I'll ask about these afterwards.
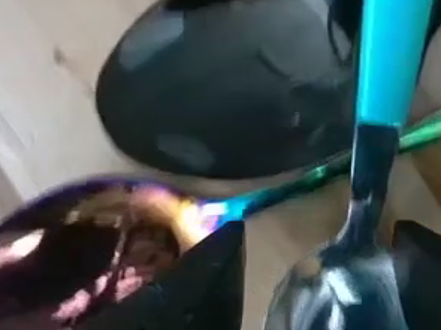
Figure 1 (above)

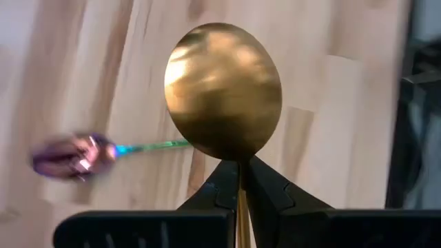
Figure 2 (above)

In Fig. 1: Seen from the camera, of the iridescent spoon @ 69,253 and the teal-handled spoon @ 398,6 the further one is the iridescent spoon.
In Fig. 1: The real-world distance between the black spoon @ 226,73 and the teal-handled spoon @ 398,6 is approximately 0.04 m.
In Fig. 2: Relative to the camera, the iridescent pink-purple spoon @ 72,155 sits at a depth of 0.19 m.
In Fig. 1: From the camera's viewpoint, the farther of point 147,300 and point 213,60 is point 213,60.
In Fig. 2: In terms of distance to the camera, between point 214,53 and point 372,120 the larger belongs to point 372,120.
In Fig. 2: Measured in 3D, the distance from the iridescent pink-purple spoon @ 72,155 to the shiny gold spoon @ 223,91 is 0.18 m.
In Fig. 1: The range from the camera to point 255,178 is 0.11 m.
